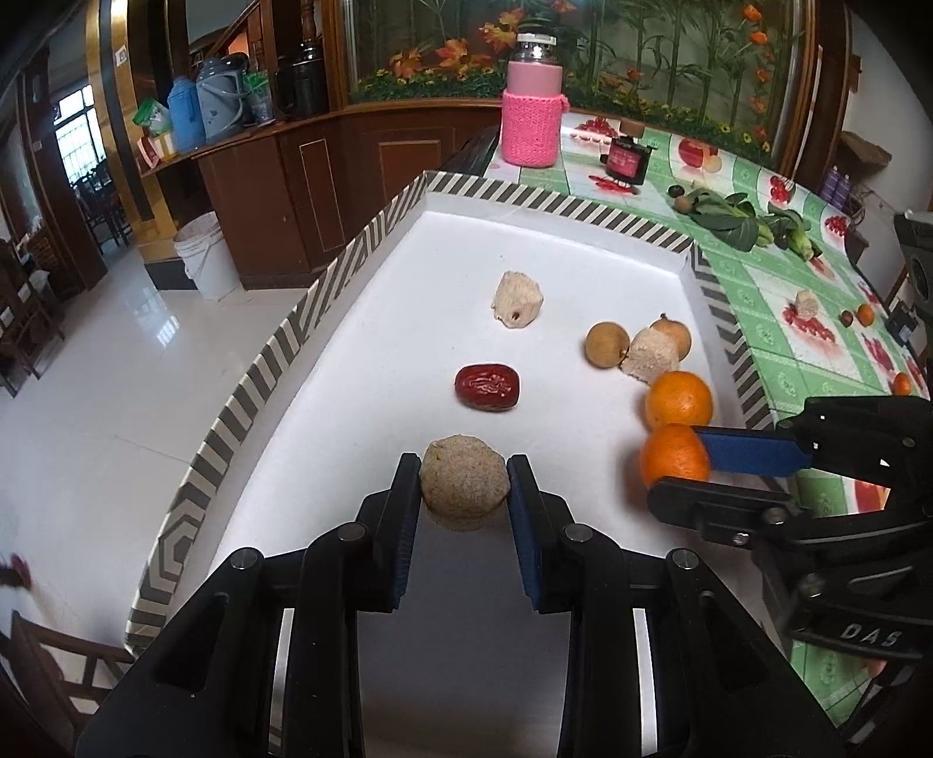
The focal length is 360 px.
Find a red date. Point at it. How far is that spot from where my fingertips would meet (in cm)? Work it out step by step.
Where the fingertips would meet: at (461, 475), depth ≈ 13.1 cm
Red date: at (487, 386), depth ≈ 14.9 cm
Ahead = object depth − fingertip depth = 14.9 − 13.1 = 1.8 cm
Right of the fingertips ≈ 1.1 cm
Down from the fingertips ≈ -3.3 cm
Straight-line distance = √(ahead² + right² + down²) = √(1.8² + 1.1² + (-3.3)²) = 3.9 cm
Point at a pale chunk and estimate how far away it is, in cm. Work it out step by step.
Location: (518, 299)
Edge pixels: (495, 291), (539, 311)
Apparent size = √((539 − 495)² + (311 − 291)²) = 48 px
Actual size ≈ 2.6 cm
Depth = focal length × actual size ÷ apparent size = 360 × 2.6 ÷ 48 = 19.5 cm
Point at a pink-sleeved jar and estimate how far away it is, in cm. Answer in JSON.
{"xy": [532, 126], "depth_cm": 35.4}
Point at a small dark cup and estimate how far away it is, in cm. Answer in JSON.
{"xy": [628, 161], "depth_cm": 37.2}
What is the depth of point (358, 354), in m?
0.172
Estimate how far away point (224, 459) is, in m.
0.107
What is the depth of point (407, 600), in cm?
10.8
